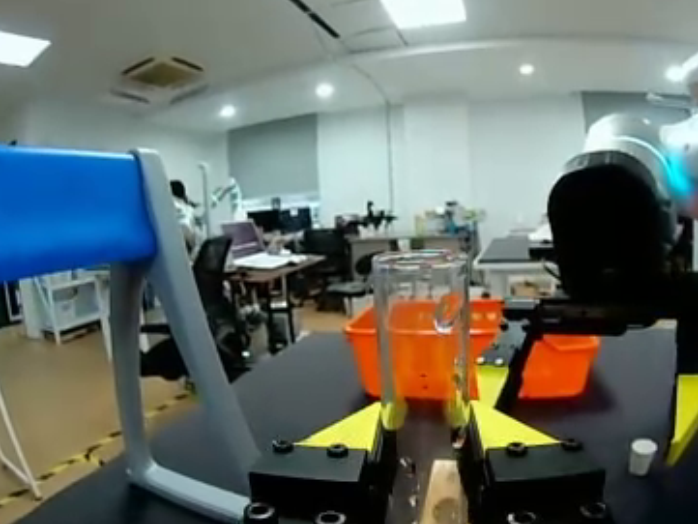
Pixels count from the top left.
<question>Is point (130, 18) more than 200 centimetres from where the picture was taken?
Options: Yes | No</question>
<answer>Yes</answer>
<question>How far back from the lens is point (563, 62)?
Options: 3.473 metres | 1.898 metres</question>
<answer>3.473 metres</answer>
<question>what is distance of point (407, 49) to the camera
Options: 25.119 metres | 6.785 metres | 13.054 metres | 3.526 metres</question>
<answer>3.526 metres</answer>
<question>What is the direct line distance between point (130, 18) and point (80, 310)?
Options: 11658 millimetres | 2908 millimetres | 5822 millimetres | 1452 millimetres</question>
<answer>2908 millimetres</answer>
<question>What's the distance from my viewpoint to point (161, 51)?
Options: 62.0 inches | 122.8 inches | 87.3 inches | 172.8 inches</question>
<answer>122.8 inches</answer>
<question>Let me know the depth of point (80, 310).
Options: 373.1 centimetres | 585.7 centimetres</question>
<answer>373.1 centimetres</answer>
